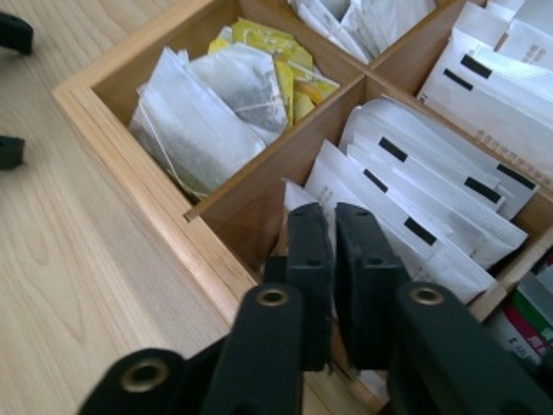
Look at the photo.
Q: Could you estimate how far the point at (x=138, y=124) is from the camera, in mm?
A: 143 mm.
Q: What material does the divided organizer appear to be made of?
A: The divided organizer appears to be made of wood.
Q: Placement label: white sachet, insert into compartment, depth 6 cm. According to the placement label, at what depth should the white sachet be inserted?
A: The white sachet should be inserted at a depth of 6 cm.
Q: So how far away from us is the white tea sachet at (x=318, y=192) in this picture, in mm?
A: 130 mm.
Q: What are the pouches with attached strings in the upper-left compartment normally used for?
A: They are normally used for brewing tea in hot water.
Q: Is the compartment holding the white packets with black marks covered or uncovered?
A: The compartment is uncovered, so its contents are visible from above.
